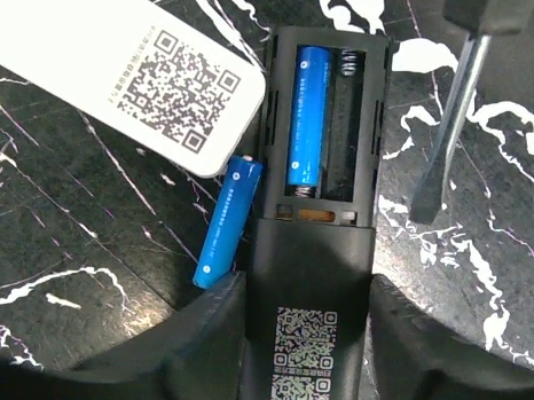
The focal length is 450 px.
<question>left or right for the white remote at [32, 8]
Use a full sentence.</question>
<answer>Horizontally, the white remote at [32, 8] is offset from the gripper to the left.</answer>
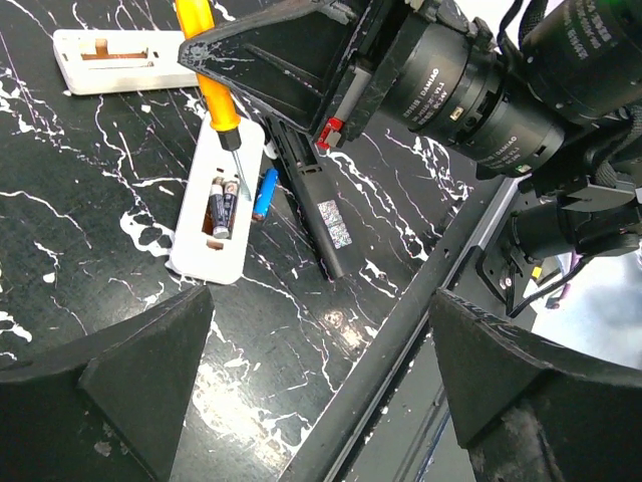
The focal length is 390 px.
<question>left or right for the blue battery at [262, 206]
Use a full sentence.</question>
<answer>Horizontally, the blue battery at [262, 206] is offset from the gripper to the left.</answer>
